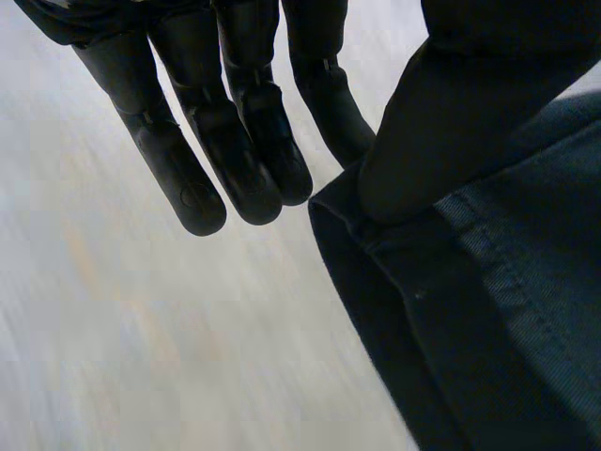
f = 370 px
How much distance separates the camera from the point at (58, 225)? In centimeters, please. Approximately 54.7 centimeters.
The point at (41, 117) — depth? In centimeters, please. Approximately 61.1 centimeters.
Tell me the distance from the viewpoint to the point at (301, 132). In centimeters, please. Approximately 65.7 centimeters.
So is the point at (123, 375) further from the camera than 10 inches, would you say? Yes.
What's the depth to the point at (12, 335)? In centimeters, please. Approximately 48.6 centimeters.
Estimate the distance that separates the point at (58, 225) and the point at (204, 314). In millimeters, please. Approximately 259 millimeters.
